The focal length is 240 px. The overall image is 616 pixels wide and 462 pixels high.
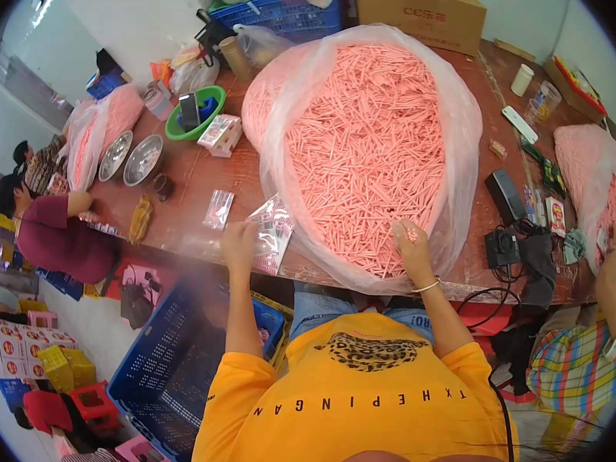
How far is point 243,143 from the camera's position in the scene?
632mm

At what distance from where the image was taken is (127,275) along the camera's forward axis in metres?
0.838

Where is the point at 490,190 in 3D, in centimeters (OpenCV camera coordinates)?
(45.1, -10.1, 44.6)

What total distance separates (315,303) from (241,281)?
242mm

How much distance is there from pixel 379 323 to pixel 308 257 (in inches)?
8.22

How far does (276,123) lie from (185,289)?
651 millimetres

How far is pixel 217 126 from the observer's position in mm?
571

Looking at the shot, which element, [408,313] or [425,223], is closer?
[425,223]

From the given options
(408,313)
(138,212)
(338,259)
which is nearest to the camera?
(338,259)

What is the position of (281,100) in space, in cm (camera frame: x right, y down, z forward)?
(-5.7, -28.9, 46.4)

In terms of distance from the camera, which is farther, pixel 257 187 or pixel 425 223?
pixel 257 187

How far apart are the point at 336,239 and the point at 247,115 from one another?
38.5 centimetres

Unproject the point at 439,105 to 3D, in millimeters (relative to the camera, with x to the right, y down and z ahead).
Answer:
(277, -260, 385)

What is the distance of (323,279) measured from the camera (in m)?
0.485

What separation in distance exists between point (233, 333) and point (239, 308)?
5.3 centimetres

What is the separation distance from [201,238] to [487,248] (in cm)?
68.6

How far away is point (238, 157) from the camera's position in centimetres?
62.0

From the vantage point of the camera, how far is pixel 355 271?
0.423 meters

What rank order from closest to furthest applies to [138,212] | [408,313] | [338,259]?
[338,259], [408,313], [138,212]

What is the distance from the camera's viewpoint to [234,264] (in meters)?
0.441

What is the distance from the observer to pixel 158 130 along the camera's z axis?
0.779 m

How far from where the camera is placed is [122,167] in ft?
2.211
